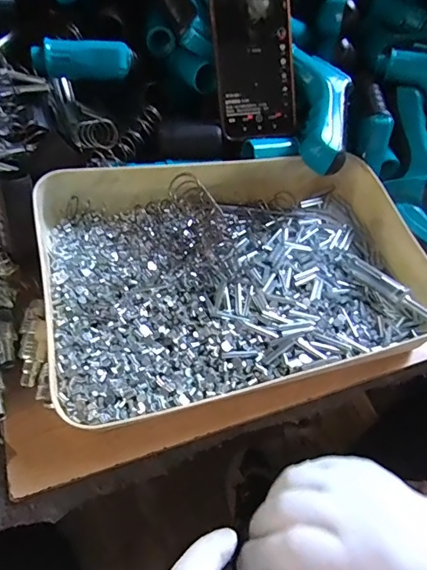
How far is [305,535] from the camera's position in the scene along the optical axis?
0.236 m

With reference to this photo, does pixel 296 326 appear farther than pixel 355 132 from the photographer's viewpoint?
No

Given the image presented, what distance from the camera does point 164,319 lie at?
347 millimetres

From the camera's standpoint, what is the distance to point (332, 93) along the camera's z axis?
43.5 centimetres

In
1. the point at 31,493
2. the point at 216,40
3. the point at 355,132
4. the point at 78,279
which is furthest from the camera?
the point at 355,132

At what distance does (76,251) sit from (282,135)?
0.232 metres

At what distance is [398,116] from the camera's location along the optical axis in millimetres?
486

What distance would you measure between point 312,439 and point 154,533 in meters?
0.355

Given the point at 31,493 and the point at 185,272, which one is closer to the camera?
the point at 31,493

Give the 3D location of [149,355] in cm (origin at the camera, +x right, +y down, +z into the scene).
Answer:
(-4.8, 5.3, 32.8)

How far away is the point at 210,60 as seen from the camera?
421 millimetres

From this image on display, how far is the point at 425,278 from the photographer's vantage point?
0.397m

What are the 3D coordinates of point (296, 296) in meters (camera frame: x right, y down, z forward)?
(0.069, 0.010, 0.370)

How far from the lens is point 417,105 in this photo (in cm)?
48.3

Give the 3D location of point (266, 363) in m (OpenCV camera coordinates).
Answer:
(0.040, 0.059, 0.330)

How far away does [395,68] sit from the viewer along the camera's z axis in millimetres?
481

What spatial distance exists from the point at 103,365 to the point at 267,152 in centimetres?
26.6

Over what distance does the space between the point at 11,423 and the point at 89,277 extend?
12.6cm

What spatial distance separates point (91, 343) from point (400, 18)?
509 millimetres

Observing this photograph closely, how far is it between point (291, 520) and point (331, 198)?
0.341 metres

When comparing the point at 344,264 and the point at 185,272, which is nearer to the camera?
the point at 185,272

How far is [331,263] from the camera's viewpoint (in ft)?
1.409

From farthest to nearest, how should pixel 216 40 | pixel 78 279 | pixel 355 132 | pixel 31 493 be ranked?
pixel 355 132, pixel 216 40, pixel 78 279, pixel 31 493
